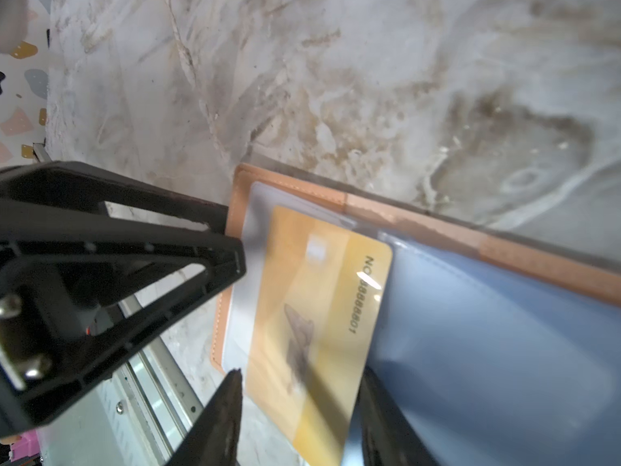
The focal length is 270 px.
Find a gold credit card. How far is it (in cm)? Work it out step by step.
Pixel: (317, 291)
Endpoints: (282, 431), (334, 225)
Size in pixels = sqrt((334 - 282)^2 + (431 - 225)^2) = 212 px
Real size ≈ 8.5 cm
Depth = focal length * real size / size in pixels = 270 * 8.5 / 212 = 10.8 cm
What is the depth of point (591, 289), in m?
0.063
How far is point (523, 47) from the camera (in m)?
0.071
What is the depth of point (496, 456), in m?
0.073
